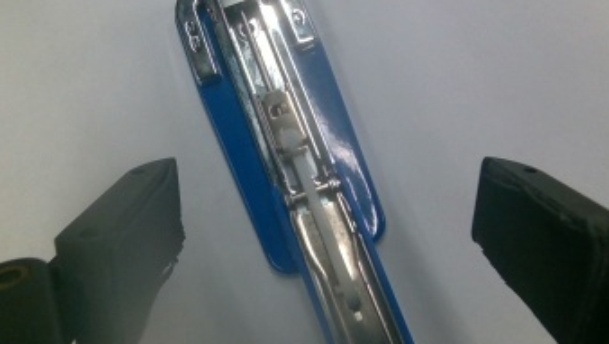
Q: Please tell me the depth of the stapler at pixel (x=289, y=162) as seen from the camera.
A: Close to 5.2 inches.
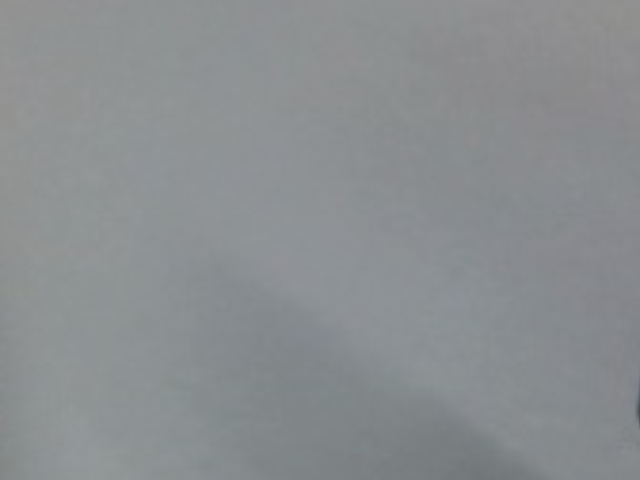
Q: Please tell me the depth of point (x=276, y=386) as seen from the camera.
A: Close to 5.9 inches.
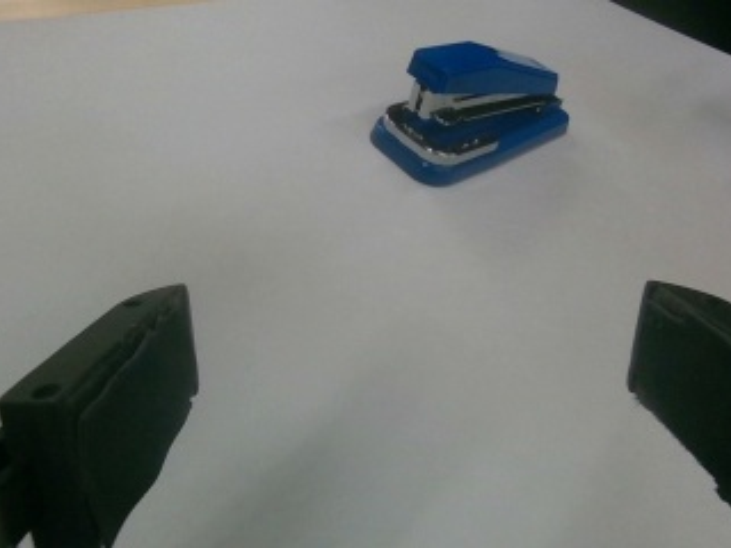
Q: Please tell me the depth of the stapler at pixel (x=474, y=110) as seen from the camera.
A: Close to 10.5 inches.
